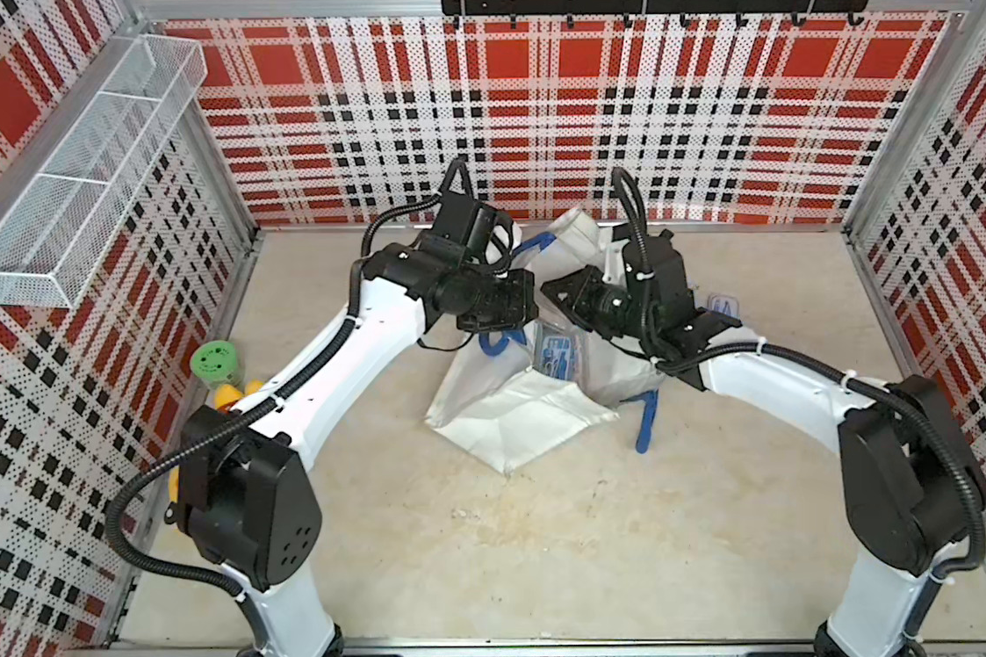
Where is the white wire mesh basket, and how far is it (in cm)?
(42, 252), 69.5 cm
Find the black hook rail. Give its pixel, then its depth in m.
(569, 5), 0.895 m
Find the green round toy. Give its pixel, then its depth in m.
(215, 361), 0.995 m
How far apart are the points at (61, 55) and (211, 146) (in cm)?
31.6
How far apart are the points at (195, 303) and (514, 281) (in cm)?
66.4
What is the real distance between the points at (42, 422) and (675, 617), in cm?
79.5
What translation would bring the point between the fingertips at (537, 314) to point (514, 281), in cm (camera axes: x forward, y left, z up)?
-9.3, 2.9, 4.2
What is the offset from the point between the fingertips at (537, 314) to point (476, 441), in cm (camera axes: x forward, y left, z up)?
5.6, 8.5, -17.9
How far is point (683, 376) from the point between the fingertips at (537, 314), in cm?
22.6
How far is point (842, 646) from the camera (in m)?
0.641
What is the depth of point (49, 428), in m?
0.764
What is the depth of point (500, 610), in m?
0.814
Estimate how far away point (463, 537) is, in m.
0.868
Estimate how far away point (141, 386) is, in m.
0.946
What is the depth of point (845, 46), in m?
0.994
